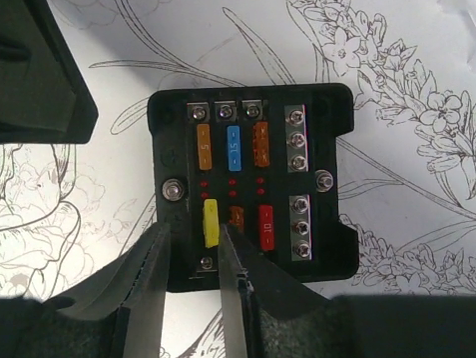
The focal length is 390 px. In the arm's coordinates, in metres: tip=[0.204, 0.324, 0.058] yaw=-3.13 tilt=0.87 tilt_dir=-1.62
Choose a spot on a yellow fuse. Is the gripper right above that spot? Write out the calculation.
Yellow fuse: pixel (211, 212)
Spot straight below the gripper: (183, 225)
Offset right in the image ≈ 0.012 m
Offset up in the image ≈ 0.007 m
Image right, in the arm's axes = (cos(yaw), sin(yaw)) = (cos(-3.13), sin(-3.13)) = (-1.000, -0.012)
Image up, in the arm's axes = (-sin(yaw), cos(yaw)) = (0.012, -1.000)
Move = offset right × image right + offset up × image up = 0.012 × (-1.000, -0.012) + 0.007 × (0.012, -1.000) = (-0.012, -0.007) m
Goal = tip + move = (0.204, 0.324) + (-0.012, -0.007) = (0.192, 0.317) m
Distance to move = √((-0.012)² + (-0.007)²) = 0.014 m
Lined up (within 0.02 m)? 0.014 < 0.02, so yes
